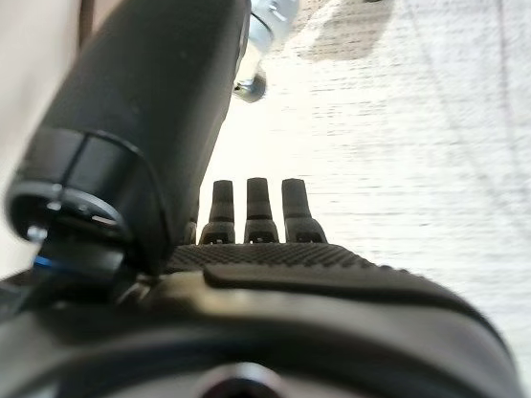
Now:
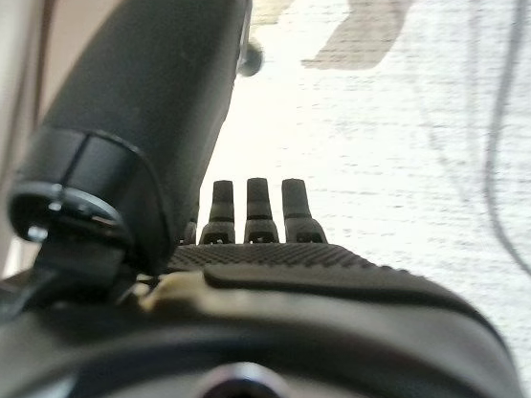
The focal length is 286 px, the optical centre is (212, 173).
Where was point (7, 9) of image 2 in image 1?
[46, 84]
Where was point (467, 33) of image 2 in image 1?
[474, 51]
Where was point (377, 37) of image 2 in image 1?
[385, 62]
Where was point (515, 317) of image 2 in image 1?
out of view
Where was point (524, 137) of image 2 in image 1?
out of view
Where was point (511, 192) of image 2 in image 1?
out of view
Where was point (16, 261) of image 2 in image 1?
hidden
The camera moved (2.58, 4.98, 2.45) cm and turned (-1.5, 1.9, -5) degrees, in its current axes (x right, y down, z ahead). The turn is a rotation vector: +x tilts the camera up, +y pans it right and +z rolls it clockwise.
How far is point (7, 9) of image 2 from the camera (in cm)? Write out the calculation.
Same point in image 1: (46, 84)
Lens distortion: small
Without the rotation = (46, 84) rotated by (1.5, -1.9, 5) degrees = (40, 59)
Shift in y = 59 - 9 = 50 px
Pixels from centre = 59 - 173 = -114 px
Depth = (focal length * move down - pixels from centre * move ahead) / shift = (286 * 4.98 - (-114) * 2.45) / 50 = (1424.28 - (-279.3)) / 50 = 1703.58 / 50 = 34.1 cm
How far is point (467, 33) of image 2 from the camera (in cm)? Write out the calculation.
Same point in image 1: (474, 51)
Lens distortion: small
Without the rotation = (474, 51) rotated by (1.5, -1.9, 5) degrees = (469, 68)
Shift in y = 68 - 33 = 35 px
Pixels from centre = 68 - 173 = -105 px
Depth = (focal length * move down - pixels from centre * move ahead) / shift = (286 * 4.98 - (-105) * 2.45) / 35 = (1424.28 - (-257.25)) / 35 = 1681.53 / 35 = 48.0 cm
